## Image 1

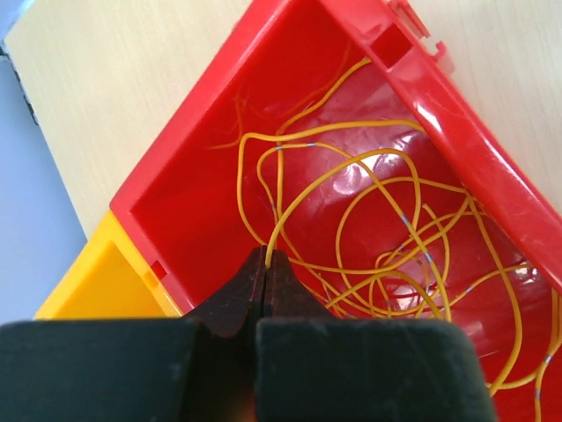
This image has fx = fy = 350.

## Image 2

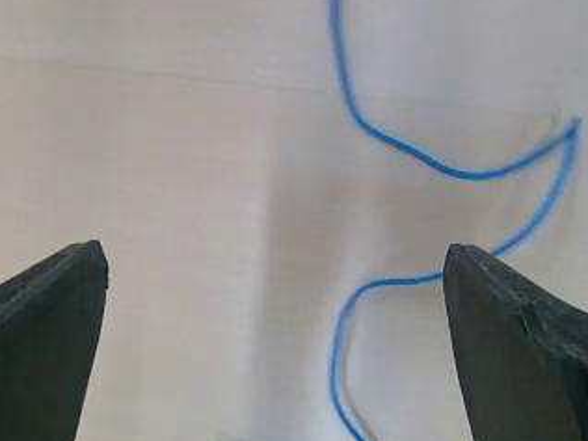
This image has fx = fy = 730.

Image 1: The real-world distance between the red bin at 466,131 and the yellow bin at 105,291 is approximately 0.19 m.
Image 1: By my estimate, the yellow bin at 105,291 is 0.19 m from the camera.
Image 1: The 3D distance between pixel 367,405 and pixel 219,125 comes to 0.11 m.
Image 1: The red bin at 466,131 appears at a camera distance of 0.07 m.
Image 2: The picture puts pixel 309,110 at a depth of 0.24 m.
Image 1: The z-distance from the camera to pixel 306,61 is 0.12 m.
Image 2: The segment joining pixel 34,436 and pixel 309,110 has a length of 0.14 m.
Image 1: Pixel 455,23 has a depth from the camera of 0.13 m.
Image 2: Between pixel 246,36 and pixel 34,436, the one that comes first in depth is pixel 34,436.
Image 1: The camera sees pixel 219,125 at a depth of 0.12 m.
